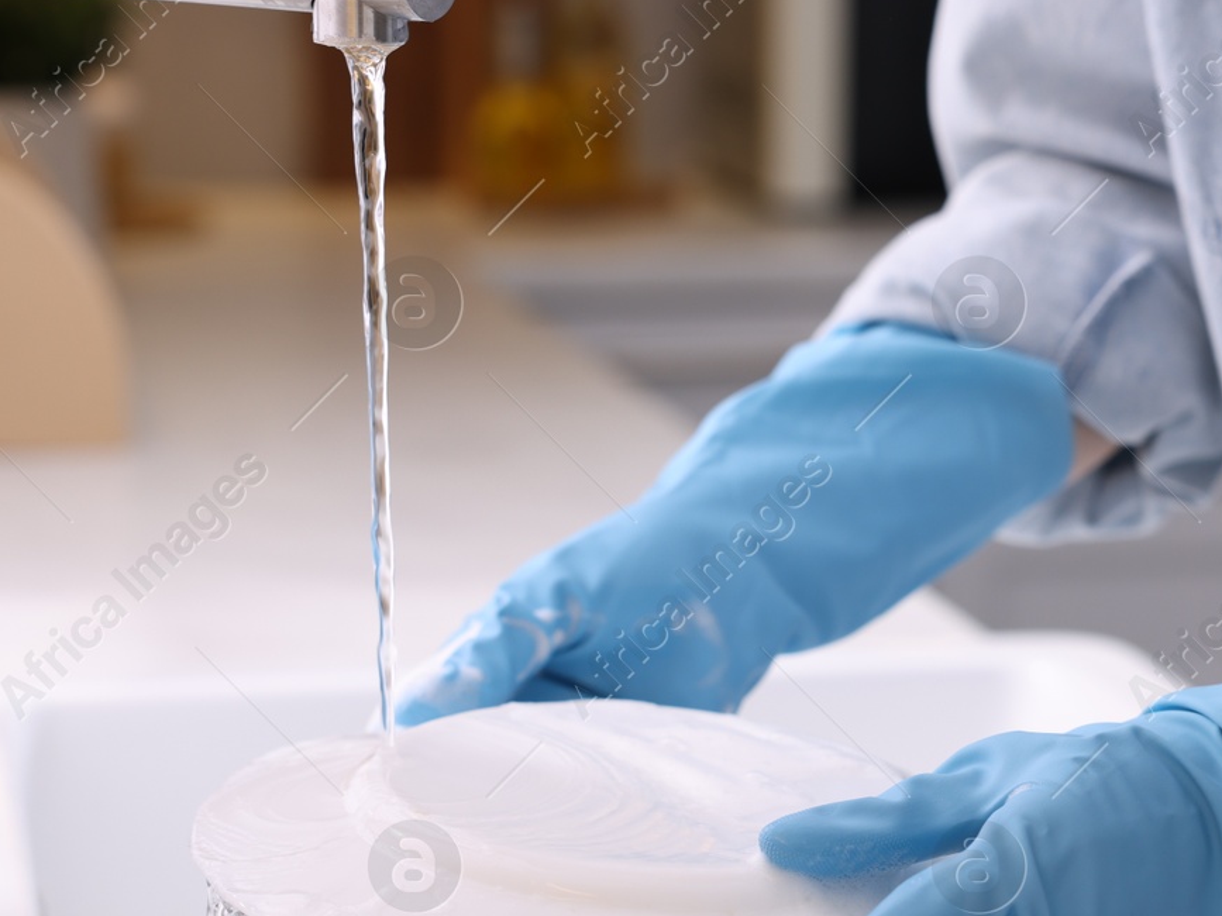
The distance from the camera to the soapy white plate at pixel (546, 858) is 94 cm.
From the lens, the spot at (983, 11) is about 141 cm away.
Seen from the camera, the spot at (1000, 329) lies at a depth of 135 cm.
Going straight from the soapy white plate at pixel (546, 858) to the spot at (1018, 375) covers 45 cm.
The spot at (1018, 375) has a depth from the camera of 133 cm.
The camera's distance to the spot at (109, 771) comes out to 145 cm.
